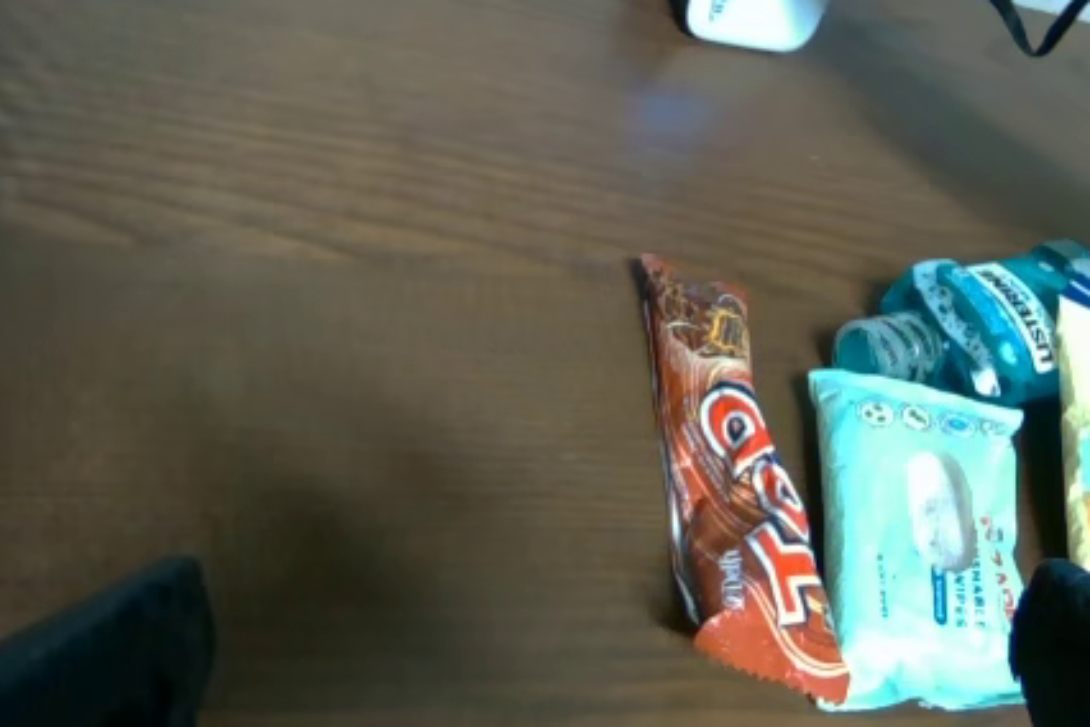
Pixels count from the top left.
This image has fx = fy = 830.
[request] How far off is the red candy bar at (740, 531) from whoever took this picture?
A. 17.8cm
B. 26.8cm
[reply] B
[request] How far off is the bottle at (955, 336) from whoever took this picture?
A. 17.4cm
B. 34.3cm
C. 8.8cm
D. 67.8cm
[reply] B
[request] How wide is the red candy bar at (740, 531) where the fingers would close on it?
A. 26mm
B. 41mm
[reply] B
